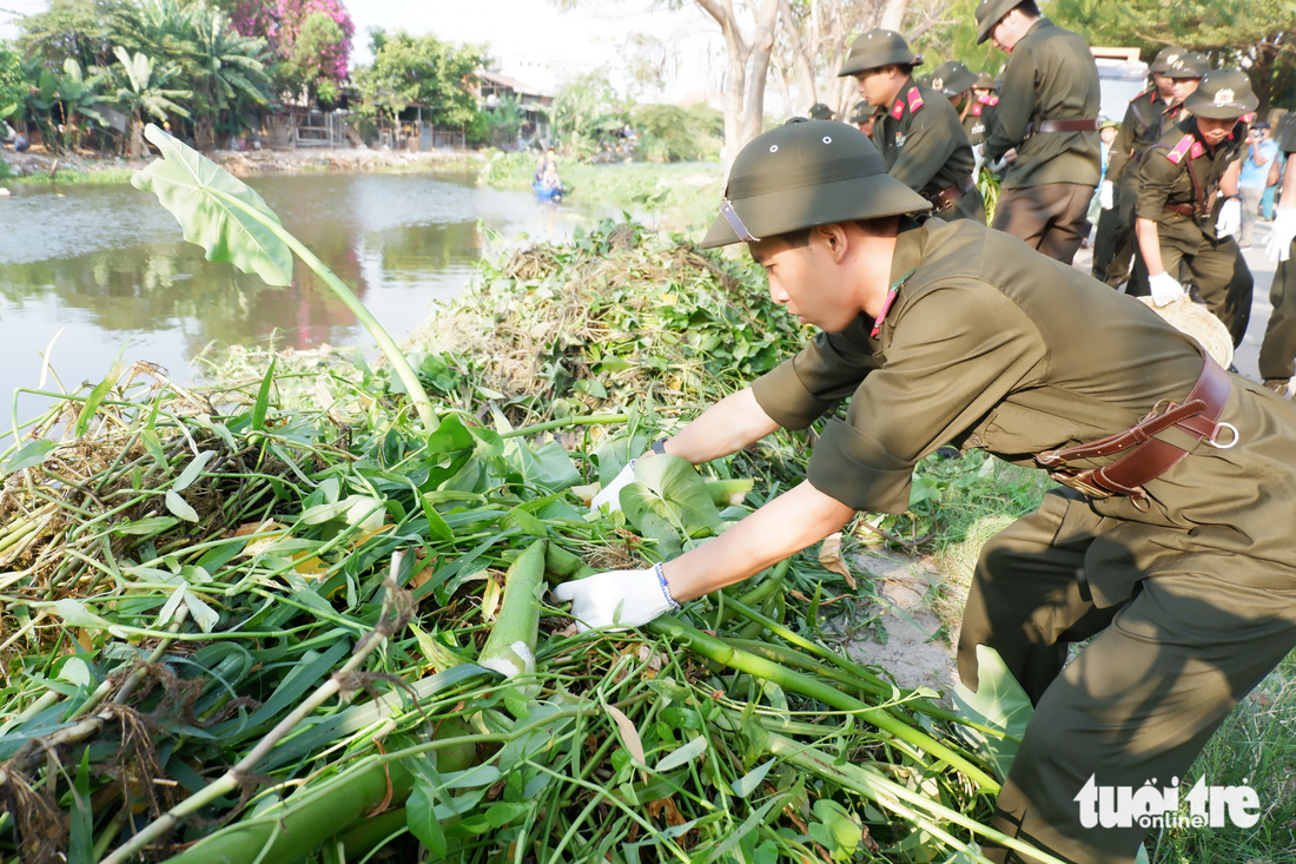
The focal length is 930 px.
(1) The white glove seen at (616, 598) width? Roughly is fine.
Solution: 0.1 m
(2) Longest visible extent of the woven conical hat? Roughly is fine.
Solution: 0.3 m
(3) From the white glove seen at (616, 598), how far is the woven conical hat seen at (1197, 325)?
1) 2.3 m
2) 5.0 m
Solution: 1
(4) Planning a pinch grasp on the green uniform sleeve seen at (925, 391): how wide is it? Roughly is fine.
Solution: 0.2 m
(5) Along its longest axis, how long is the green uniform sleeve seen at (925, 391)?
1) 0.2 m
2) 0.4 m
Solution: 2
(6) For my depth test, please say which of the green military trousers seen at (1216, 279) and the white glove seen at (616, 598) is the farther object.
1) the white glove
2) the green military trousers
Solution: 2
